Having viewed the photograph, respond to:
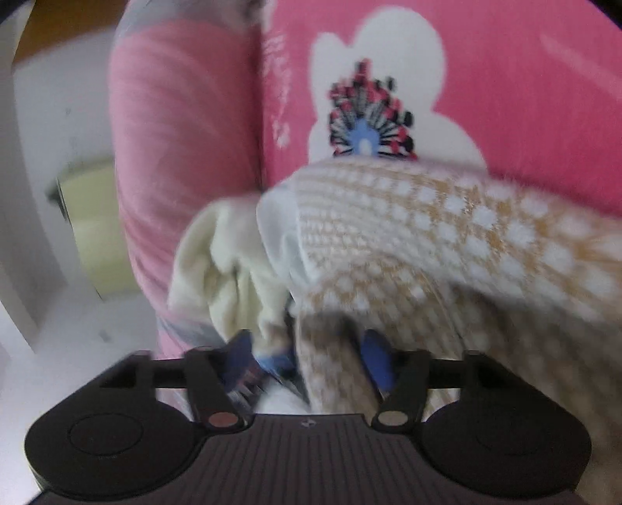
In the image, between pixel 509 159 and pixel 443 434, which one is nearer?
pixel 443 434

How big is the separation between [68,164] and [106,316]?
4.156ft

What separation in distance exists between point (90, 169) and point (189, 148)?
5.749 ft

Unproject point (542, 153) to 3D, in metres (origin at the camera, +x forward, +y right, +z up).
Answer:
(0.095, 0.107, 0.052)

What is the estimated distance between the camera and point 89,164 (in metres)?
1.54

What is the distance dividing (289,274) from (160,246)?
24.8cm

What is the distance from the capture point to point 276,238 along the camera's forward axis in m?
0.34

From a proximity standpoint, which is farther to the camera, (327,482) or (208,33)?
(208,33)

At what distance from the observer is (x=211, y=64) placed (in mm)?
344

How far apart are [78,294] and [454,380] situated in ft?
9.32

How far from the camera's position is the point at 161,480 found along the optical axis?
3.6 centimetres

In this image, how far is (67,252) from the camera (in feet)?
6.41

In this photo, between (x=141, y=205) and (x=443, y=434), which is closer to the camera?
(x=443, y=434)

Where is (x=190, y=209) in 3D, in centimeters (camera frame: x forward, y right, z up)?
(42.0, -18.4, 8.7)

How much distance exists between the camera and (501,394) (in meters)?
0.06

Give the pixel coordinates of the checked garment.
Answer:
(427, 233)

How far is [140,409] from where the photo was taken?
55 mm

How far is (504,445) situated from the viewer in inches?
1.71
